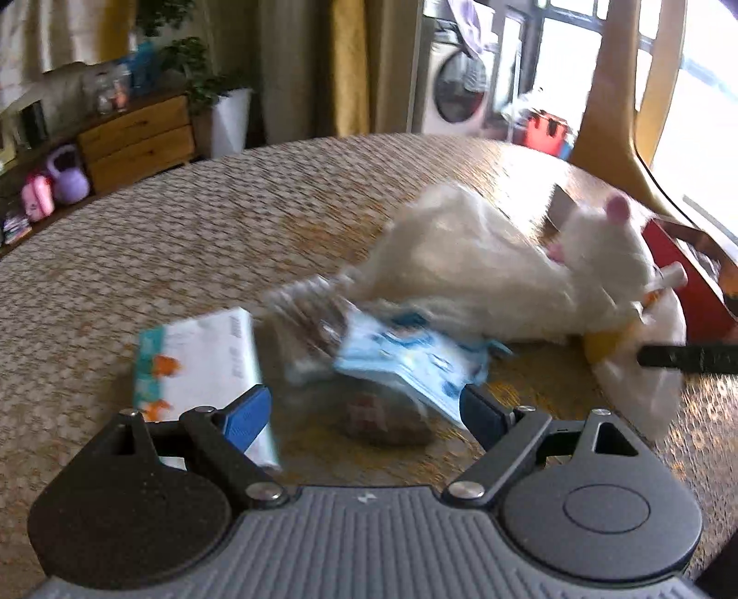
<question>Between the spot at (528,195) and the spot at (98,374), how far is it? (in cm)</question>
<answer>51.4 centimeters</answer>
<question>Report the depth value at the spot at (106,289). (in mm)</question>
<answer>259 millimeters</answer>
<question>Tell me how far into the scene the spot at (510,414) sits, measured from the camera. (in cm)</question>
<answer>9.6 centimeters</answer>
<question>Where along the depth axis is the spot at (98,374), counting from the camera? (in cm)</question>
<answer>19.7 centimeters</answer>
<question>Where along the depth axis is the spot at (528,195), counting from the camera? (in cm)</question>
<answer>41.4 centimeters</answer>
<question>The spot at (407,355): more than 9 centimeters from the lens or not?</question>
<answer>Yes</answer>
